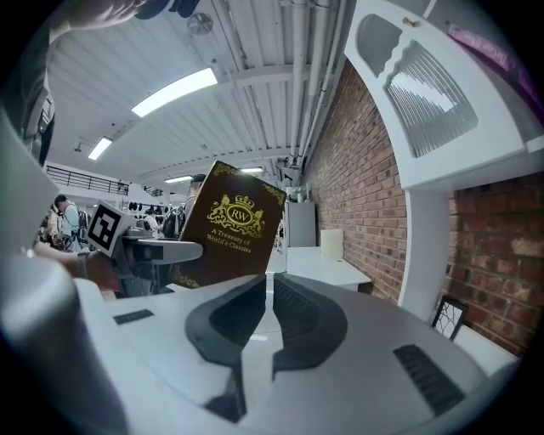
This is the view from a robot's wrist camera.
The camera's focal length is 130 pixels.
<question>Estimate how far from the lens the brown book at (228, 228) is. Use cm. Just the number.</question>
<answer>20.5</answer>
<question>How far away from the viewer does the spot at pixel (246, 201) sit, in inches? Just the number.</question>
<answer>8.9</answer>
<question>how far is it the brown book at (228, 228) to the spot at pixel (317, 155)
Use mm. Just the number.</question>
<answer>2367</answer>
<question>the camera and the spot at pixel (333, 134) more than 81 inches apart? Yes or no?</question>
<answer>No.</answer>
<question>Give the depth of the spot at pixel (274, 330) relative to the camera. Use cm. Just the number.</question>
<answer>98.3</answer>
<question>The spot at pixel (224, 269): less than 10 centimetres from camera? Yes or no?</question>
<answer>No.</answer>
